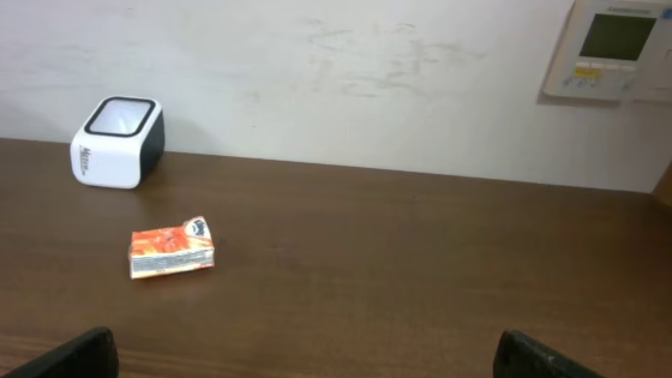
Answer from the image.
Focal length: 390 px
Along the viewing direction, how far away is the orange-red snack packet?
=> Approximately 35.5 centimetres
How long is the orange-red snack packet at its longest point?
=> Approximately 7.2 centimetres
